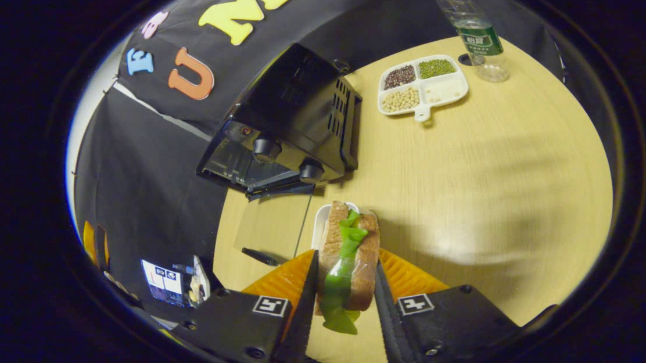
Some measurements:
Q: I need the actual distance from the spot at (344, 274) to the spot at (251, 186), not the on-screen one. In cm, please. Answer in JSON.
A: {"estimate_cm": 39.9}
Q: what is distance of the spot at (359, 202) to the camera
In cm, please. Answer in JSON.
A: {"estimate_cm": 25.8}
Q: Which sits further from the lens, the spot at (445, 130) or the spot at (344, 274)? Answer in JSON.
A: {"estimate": "spot at (445, 130)"}
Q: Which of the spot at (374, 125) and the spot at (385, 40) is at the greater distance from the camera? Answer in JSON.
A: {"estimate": "spot at (385, 40)"}
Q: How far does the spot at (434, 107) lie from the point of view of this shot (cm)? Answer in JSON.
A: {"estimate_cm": 22.1}
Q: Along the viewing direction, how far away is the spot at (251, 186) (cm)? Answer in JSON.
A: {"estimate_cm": 45.2}
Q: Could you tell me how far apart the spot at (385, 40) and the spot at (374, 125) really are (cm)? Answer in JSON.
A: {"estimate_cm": 33.2}
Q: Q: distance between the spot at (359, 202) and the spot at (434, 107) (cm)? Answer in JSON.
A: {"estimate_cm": 19.5}
